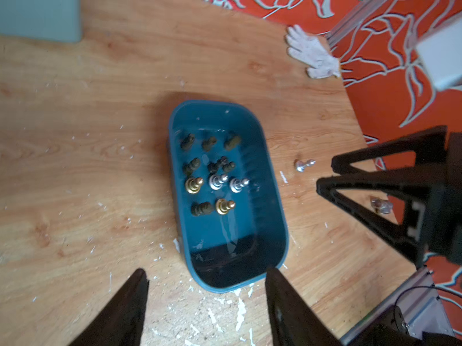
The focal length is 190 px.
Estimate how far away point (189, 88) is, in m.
0.36
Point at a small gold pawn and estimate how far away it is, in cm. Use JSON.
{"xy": [225, 206], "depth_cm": 31.6}
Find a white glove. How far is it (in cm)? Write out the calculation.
Location: (305, 49)
Edge pixels: (287, 30), (331, 75)
Span in the image = √((331 - 287)² + (75 - 30)²) = 63 px
Actual span ≈ 18.3 cm
Distance from the camera = focal length × actual span / span in the image = 190 × 18.3 / 63 = 55.2 cm
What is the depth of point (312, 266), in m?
0.38
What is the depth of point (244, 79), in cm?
42.6
